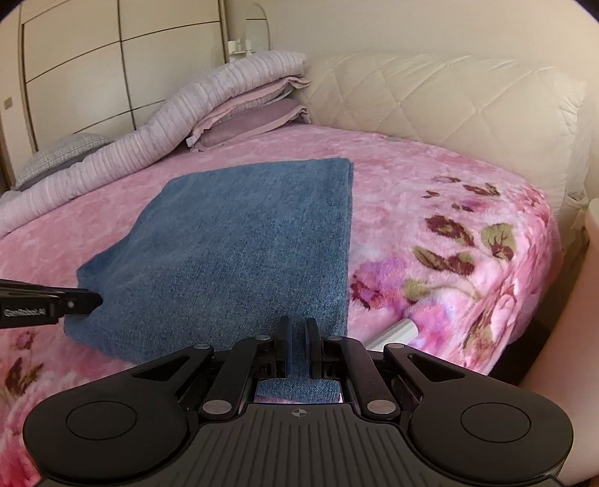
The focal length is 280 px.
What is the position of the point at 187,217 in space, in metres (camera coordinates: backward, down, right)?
(-0.223, -0.035, -0.094)

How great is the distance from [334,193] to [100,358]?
24.2 cm

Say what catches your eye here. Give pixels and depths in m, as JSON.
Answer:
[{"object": "cream quilted headboard", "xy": [430, 108], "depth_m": 0.518}, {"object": "striped quilt", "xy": [149, 131], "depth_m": 0.685}, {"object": "pale wardrobe", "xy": [93, 75], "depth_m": 1.301}]

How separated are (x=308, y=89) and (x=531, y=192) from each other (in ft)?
2.617

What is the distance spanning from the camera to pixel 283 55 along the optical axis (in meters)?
0.756

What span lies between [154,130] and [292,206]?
0.725 m

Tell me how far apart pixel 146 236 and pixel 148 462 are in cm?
22.0

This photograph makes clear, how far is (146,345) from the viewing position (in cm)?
13.6

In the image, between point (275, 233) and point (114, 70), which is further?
point (114, 70)

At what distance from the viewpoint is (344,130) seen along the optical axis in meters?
0.750

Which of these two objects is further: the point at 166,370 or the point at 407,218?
the point at 407,218

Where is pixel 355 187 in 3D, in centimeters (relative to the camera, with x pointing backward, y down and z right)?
(-38.8, -10.2, 8.1)

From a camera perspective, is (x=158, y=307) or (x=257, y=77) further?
(x=257, y=77)

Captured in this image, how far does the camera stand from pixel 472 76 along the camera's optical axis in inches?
16.27

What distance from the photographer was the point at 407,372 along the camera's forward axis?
0.070 meters

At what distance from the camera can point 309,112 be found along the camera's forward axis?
35.16 inches

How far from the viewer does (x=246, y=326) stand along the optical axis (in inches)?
5.57

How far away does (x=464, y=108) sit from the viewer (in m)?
0.450
